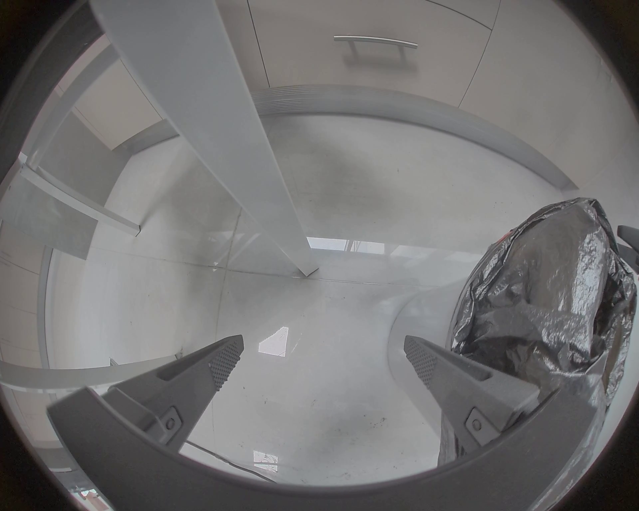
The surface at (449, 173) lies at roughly 33 centimeters from the camera.
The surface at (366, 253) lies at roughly 29 centimeters from the camera.
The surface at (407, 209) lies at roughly 31 centimeters from the camera.
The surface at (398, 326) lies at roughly 25 centimeters from the camera.
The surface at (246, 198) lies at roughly 8 centimeters from the camera.
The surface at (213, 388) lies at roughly 6 centimeters from the camera.
